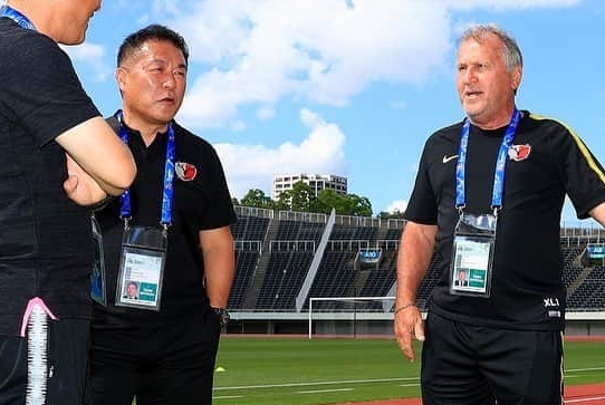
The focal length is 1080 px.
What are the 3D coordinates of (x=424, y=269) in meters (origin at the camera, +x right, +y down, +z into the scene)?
(0.56, 0.31, 4.96)

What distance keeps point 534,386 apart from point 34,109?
2.57 m

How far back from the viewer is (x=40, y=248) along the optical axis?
8.44 ft

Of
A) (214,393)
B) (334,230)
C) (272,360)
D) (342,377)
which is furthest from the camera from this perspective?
(334,230)

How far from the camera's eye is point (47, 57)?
2560 millimetres

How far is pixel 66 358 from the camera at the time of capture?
8.59 feet

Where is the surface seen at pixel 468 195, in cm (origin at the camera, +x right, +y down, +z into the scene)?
(69, -3, 453)

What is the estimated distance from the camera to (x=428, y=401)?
4587 mm

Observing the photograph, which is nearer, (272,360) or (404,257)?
(404,257)

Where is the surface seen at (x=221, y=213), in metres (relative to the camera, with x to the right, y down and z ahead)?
(-0.35, 0.05, 4.64)

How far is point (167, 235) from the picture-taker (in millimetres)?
4427

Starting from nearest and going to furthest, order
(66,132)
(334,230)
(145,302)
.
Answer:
(66,132) < (145,302) < (334,230)

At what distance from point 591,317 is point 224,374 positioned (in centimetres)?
3630

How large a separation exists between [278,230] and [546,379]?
221ft

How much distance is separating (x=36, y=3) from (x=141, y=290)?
5.86ft

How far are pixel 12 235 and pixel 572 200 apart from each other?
268 centimetres

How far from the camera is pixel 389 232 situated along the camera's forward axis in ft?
226

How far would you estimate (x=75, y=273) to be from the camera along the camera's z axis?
8.74 feet

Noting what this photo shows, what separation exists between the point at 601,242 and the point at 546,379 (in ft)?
186

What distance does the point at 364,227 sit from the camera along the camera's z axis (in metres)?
69.4

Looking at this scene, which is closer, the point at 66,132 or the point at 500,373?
the point at 66,132

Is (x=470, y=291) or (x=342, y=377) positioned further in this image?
(x=342, y=377)

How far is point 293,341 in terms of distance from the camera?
144ft
